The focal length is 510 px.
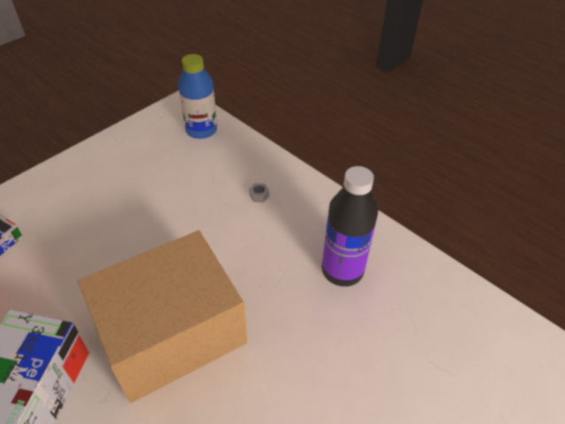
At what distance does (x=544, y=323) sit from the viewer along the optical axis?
24.38 inches

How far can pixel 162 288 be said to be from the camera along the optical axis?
1.772 ft

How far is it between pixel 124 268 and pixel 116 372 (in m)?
0.113

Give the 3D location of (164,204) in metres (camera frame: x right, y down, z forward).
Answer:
(-0.168, -0.011, 0.739)

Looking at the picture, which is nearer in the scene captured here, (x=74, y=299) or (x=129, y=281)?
(x=129, y=281)

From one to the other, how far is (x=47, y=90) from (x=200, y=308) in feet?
7.388

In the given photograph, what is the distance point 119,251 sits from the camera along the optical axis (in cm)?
68.2

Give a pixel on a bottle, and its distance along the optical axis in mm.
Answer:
(197,98), 776 mm

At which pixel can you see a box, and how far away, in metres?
[164,314], 0.520 metres

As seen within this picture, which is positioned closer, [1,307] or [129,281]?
[129,281]

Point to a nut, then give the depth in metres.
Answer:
(259, 196), 0.734 metres

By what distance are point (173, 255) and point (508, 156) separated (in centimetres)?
195.3

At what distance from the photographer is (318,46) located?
2.725 metres

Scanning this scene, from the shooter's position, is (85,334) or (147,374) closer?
(147,374)

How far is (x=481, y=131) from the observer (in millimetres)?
2281

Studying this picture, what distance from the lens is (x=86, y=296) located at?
0.532 m

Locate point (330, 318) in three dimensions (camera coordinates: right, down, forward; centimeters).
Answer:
(5.8, 12.8, 62.0)

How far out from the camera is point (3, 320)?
536 mm

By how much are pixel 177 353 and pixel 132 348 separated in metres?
0.051

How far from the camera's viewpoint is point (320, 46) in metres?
2.725
